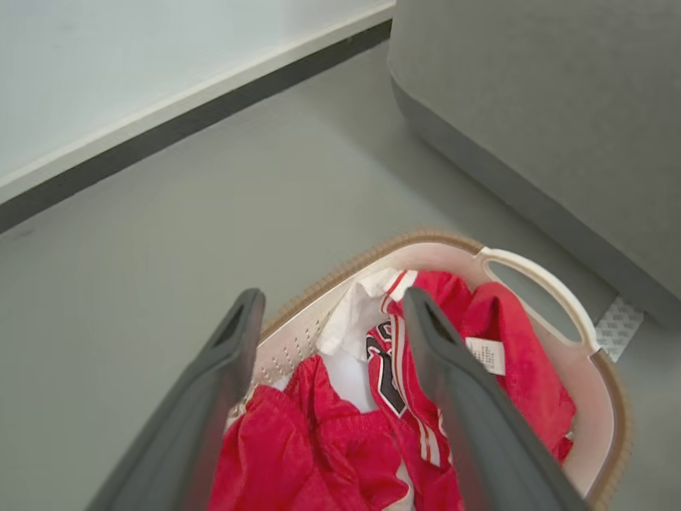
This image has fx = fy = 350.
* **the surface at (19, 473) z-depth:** 31.0 cm
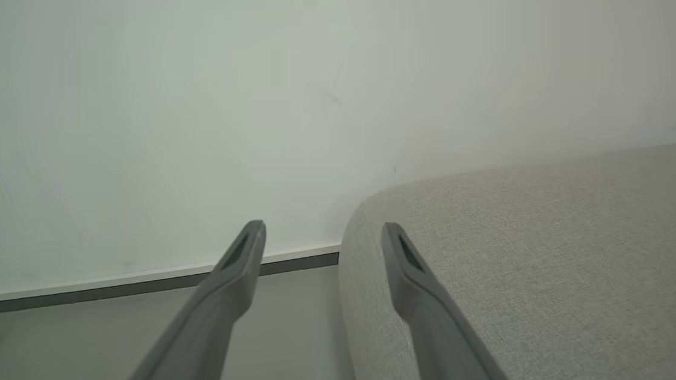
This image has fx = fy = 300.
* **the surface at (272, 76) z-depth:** 55.8 cm
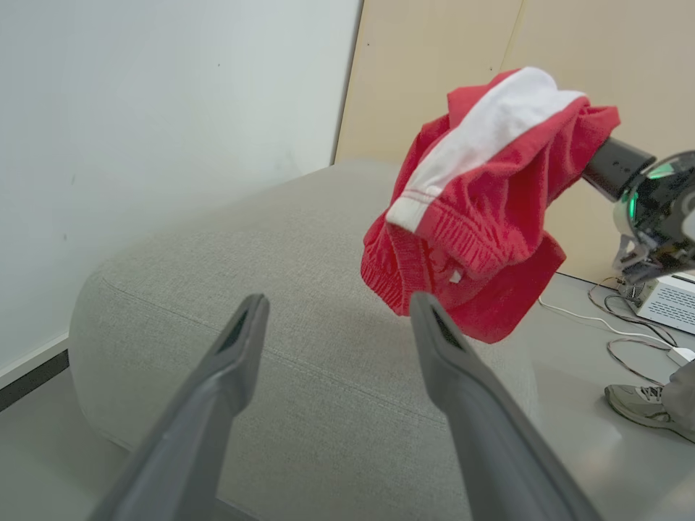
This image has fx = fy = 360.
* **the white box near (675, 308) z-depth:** 130.8 cm
